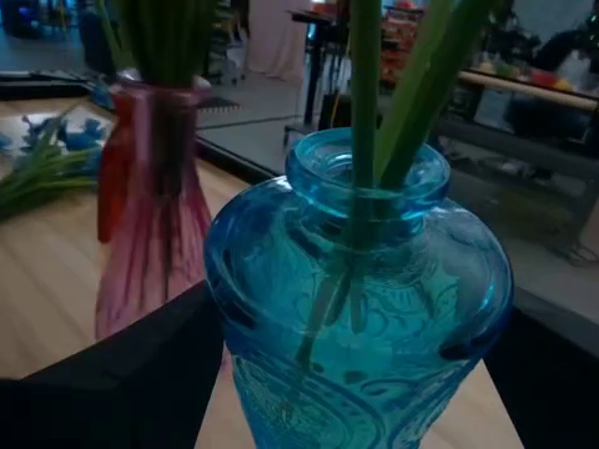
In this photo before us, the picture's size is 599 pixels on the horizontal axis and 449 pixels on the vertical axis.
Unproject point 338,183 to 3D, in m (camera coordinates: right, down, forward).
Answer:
(0.008, -0.008, 0.078)

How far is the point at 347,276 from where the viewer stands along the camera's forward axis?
77mm

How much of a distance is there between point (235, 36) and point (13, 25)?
7.368 ft

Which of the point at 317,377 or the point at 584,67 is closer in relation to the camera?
the point at 317,377

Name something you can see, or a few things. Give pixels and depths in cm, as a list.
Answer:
- blue vase [356,299]: 7.5 cm

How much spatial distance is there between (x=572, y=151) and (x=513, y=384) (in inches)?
103.08

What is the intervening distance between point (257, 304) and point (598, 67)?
114.47 inches

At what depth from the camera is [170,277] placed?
0.182 m

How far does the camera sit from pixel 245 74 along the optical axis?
5.010 m

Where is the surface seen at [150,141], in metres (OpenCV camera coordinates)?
(-0.058, -0.032, 0.160)

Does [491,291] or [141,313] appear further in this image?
[141,313]

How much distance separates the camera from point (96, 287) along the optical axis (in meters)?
0.266

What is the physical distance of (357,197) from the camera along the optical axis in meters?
0.075

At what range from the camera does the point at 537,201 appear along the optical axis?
2682 millimetres

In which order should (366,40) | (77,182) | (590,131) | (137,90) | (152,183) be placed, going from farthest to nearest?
1. (590,131)
2. (77,182)
3. (152,183)
4. (137,90)
5. (366,40)

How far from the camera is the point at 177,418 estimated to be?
0.254 feet

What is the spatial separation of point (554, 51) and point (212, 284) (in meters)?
3.002

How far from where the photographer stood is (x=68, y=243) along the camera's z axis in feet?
0.990
